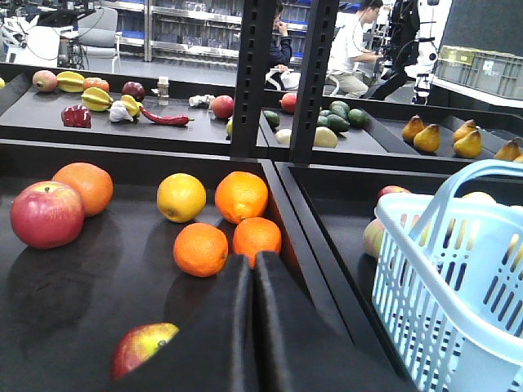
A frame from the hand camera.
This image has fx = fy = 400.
* **the basket seen at column 447, row 291 separation from fingertips:** 28.1 centimeters.
